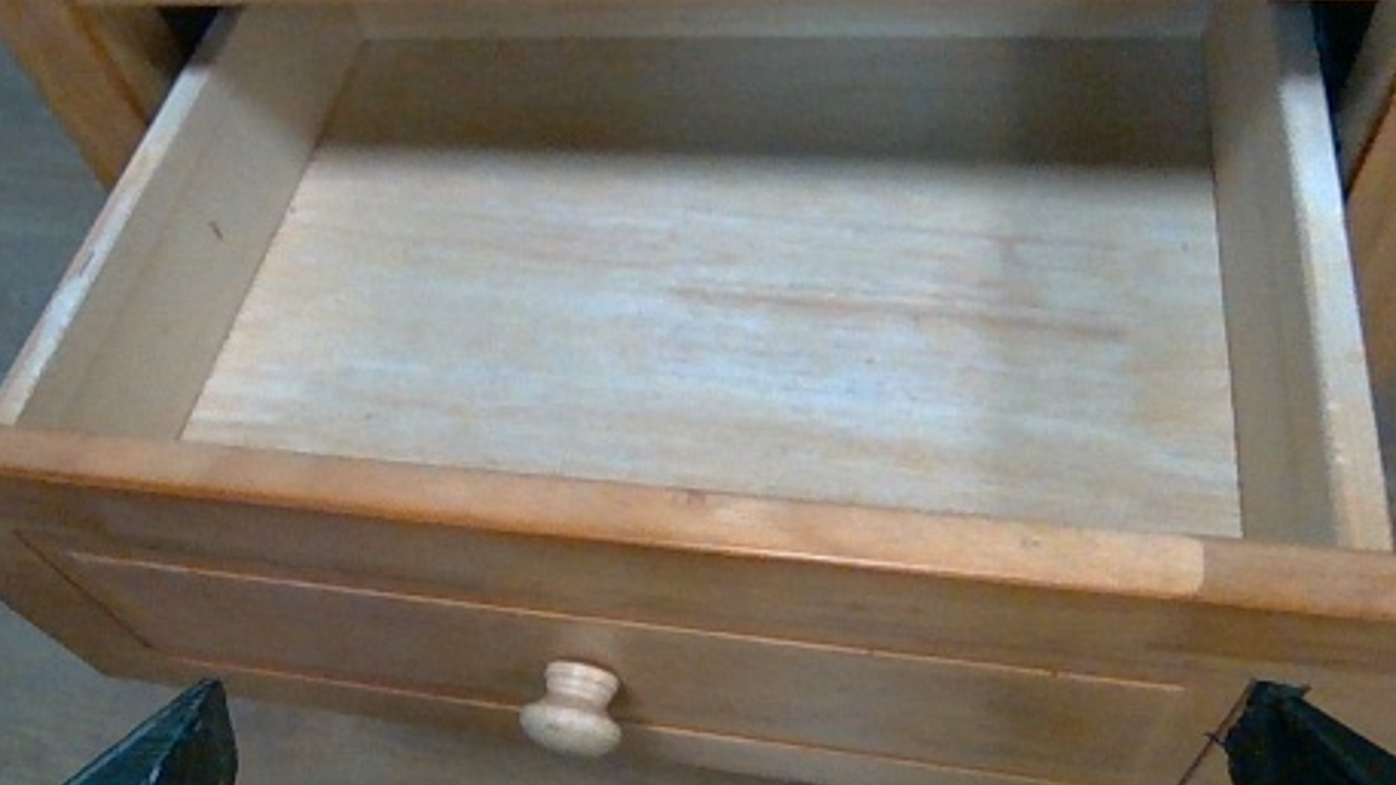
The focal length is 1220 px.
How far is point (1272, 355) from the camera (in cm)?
31.6
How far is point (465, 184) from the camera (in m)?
0.461
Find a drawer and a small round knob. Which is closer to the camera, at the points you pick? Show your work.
Drawer: at (869, 380), depth: about 38.3 cm
Small round knob: at (569, 722), depth: about 29.0 cm
Compare the depths: 29.0 < 38.3
Answer: small round knob
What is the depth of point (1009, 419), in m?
0.367
